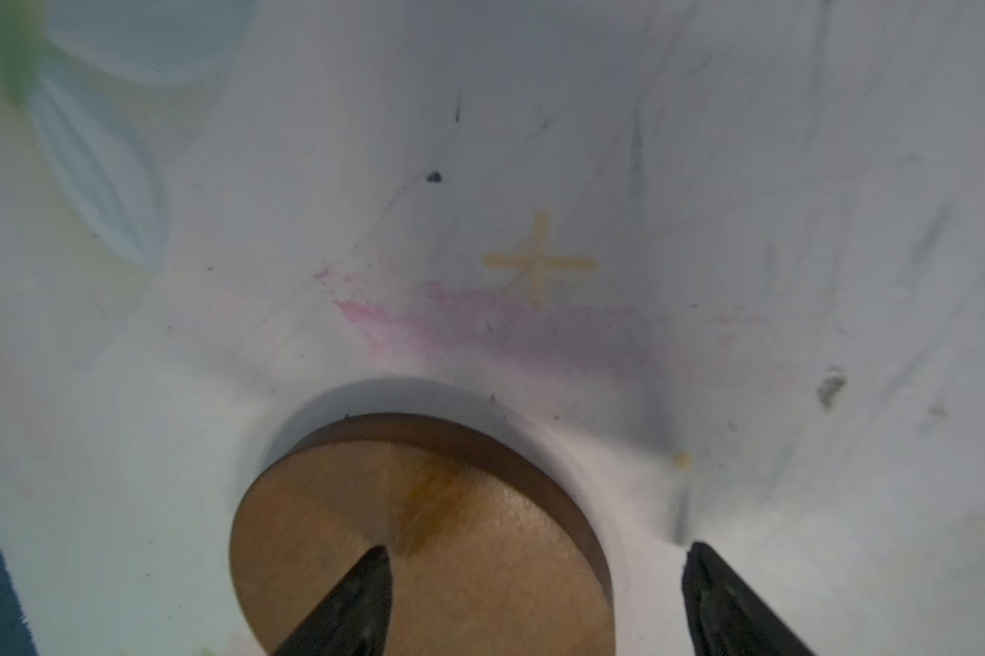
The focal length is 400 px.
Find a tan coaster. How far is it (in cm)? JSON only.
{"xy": [413, 484], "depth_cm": 9.8}
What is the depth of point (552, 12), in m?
0.074
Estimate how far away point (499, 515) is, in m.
0.097
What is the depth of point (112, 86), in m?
0.093
